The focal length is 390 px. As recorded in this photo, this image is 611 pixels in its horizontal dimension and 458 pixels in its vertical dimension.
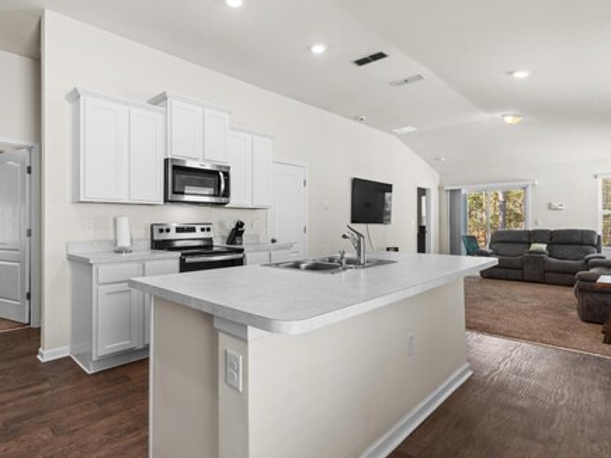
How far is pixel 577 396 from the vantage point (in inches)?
105

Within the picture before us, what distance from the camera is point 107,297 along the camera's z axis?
108 inches

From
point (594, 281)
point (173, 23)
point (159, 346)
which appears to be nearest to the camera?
point (159, 346)

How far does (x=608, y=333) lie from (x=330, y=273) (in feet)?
10.8

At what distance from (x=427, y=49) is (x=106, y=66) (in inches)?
120

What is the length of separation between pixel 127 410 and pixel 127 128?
229 cm

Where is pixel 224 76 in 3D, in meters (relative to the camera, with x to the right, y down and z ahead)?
(-0.97, -1.77, 4.46)

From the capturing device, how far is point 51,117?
118 inches

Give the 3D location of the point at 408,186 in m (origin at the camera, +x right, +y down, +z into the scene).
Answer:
(2.12, -0.90, 8.57)

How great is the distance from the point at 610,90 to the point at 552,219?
4420 millimetres

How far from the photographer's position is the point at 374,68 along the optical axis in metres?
4.47

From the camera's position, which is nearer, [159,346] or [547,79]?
[159,346]

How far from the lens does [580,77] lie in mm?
4560

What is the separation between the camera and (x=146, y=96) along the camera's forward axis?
368 cm

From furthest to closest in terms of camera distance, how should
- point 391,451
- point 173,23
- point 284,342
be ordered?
point 173,23, point 391,451, point 284,342

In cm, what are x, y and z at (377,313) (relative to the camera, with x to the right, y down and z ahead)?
(33, 41, 192)

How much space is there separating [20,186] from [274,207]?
291 centimetres

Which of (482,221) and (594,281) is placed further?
(482,221)

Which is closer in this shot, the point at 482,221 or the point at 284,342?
the point at 284,342

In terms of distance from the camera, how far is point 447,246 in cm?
1024

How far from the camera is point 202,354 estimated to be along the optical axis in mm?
1414

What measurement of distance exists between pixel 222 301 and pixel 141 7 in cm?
286

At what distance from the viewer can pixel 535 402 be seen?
2.56 metres
